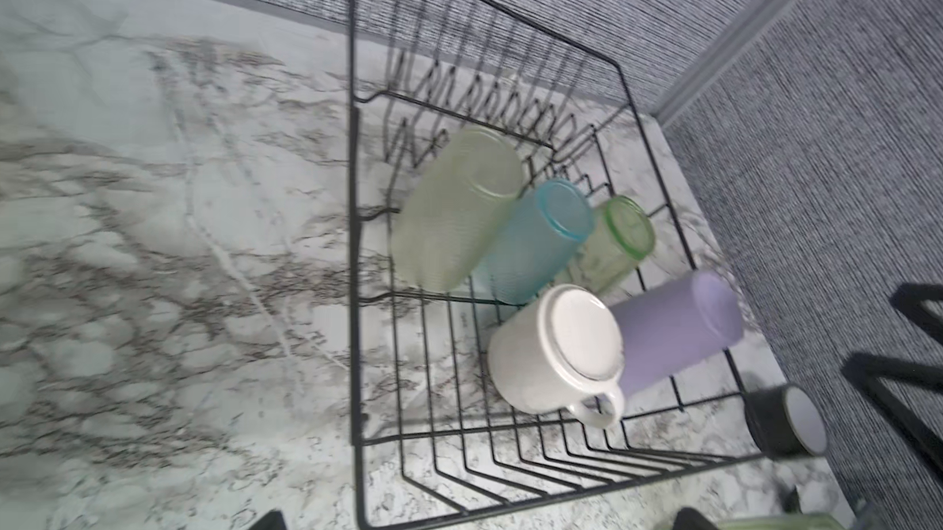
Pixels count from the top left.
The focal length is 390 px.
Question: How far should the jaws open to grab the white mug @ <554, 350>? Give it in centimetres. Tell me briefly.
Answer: Looks like 10.6 cm.

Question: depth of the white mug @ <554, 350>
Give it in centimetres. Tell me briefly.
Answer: Estimated at 27.2 cm.

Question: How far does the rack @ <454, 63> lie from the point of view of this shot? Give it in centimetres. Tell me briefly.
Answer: 52.5 cm from the camera.

